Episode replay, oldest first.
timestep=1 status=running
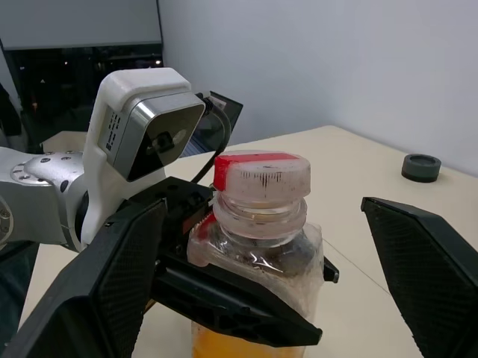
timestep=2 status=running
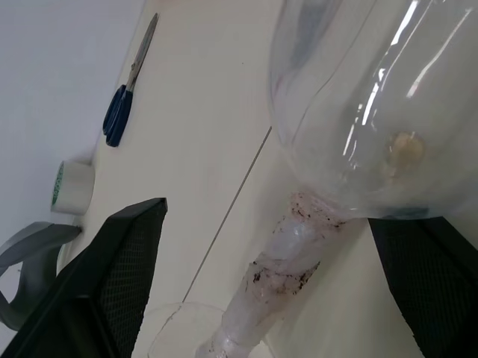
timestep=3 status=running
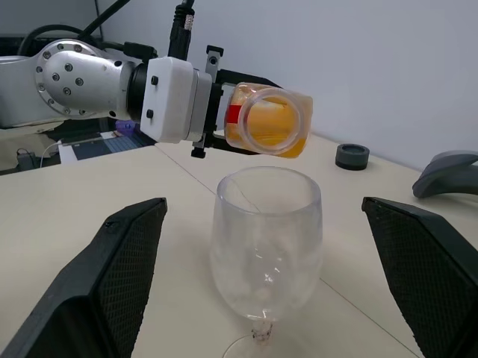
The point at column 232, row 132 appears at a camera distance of 19 centimetres.
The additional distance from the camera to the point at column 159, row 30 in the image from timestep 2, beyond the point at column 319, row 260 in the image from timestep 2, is 32 centimetres.
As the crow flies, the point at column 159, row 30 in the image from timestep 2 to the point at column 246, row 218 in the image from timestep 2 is 36 centimetres.
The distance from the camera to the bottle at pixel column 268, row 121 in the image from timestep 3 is 19 centimetres.
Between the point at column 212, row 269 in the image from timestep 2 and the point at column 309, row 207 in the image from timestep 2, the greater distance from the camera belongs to the point at column 212, row 269 in the image from timestep 2.
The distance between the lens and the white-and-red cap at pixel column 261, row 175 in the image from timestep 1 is 11 centimetres.
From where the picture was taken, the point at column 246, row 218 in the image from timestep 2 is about 17 centimetres away.
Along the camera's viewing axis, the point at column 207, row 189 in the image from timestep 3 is 53 centimetres out.
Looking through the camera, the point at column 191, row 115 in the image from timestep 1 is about 14 centimetres away.
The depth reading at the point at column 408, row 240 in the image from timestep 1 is 8 centimetres.
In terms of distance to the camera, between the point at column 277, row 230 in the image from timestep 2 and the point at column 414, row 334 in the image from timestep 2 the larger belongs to the point at column 277, row 230 in the image from timestep 2.
